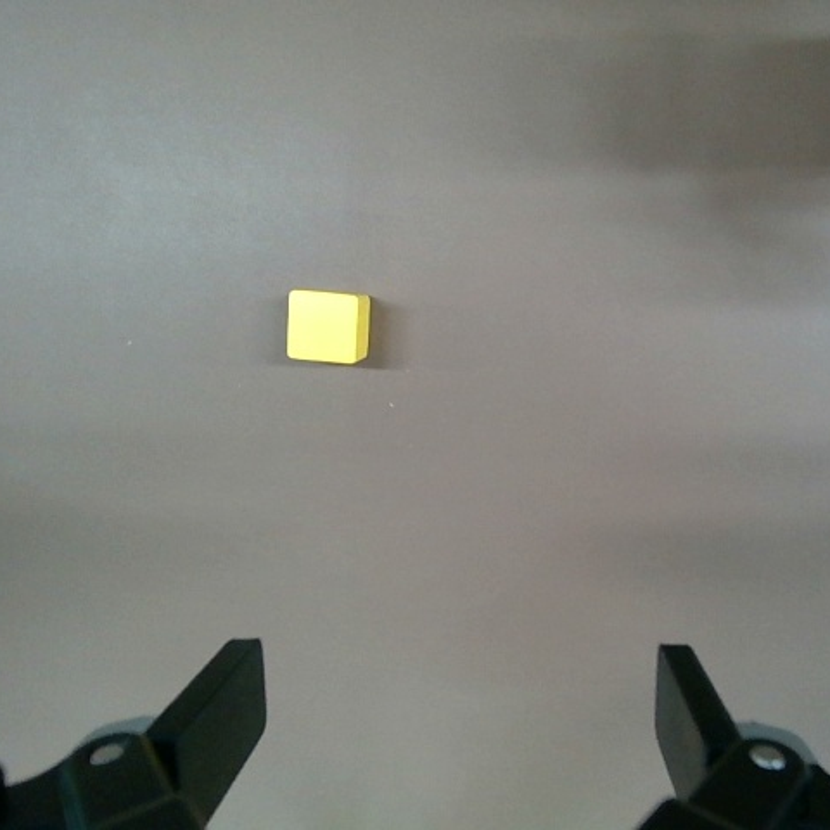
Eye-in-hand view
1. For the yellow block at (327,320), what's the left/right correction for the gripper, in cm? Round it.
12 left
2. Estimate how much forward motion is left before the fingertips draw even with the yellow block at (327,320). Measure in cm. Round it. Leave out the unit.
33
